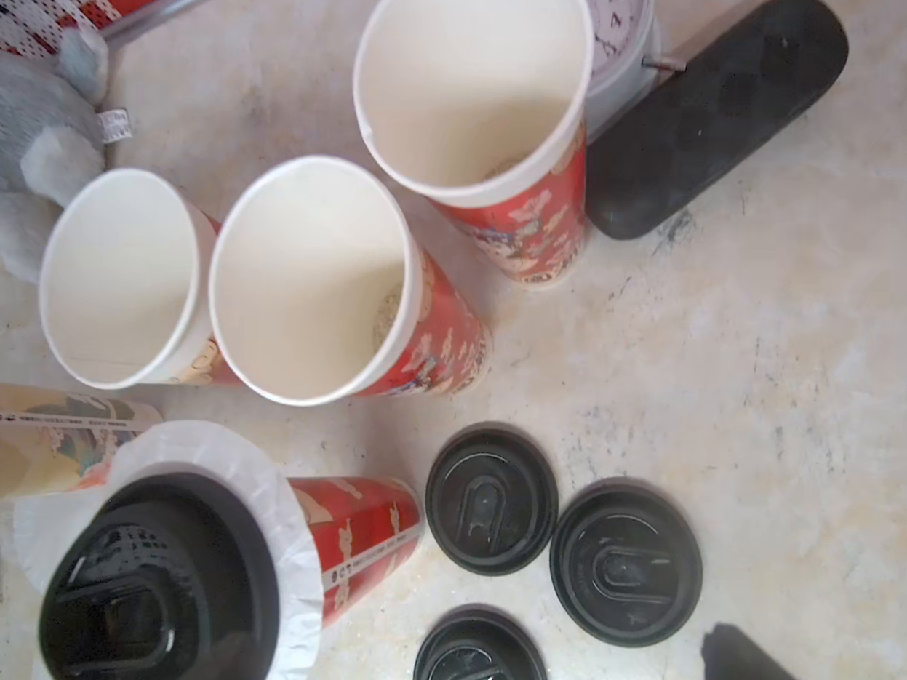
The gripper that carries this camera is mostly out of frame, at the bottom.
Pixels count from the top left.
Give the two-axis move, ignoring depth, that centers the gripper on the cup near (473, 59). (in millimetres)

That's 3 millimetres left and 114 millimetres up.

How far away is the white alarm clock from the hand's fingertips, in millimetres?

That's about 315 millimetres.

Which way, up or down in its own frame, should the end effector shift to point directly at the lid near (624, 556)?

You'd move down.

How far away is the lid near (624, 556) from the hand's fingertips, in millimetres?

216 millimetres away.

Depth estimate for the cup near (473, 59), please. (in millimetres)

I'd say 203 millimetres.

